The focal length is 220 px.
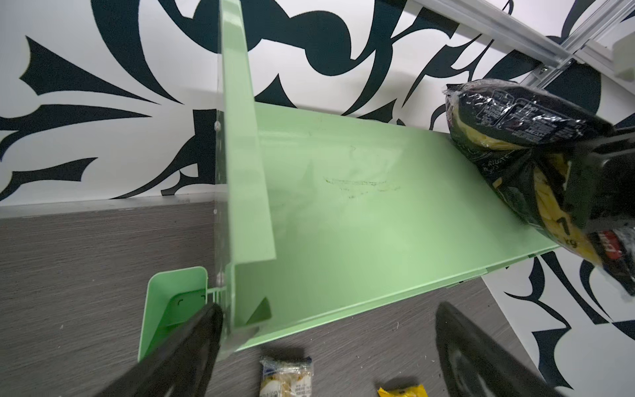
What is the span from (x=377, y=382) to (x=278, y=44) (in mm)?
525

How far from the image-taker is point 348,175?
0.739 feet

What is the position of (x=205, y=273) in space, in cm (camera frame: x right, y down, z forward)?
(-15.5, 10.0, 28.5)

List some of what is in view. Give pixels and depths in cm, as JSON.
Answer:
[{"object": "cup", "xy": [172, 302], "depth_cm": 32.2}, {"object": "black bag", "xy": [509, 113], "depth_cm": 24.7}]

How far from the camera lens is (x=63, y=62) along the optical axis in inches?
9.56

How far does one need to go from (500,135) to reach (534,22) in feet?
1.091

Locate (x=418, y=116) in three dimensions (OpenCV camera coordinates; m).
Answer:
(0.222, -0.164, 0.531)

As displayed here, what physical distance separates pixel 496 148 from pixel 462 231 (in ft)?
0.411

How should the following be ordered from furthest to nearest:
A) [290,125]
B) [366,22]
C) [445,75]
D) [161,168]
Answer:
1. [445,75]
2. [161,168]
3. [366,22]
4. [290,125]

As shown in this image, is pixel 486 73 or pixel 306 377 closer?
pixel 306 377

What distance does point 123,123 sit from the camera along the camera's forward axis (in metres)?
0.314

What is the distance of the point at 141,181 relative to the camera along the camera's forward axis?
0.396 m

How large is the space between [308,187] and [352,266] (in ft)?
0.241

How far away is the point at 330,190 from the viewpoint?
0.205 meters

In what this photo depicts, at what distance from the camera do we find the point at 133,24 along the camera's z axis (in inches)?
9.31

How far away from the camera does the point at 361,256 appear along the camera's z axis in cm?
17.8

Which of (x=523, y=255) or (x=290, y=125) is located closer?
(x=290, y=125)

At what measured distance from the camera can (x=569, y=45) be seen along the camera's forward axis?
1.547 feet
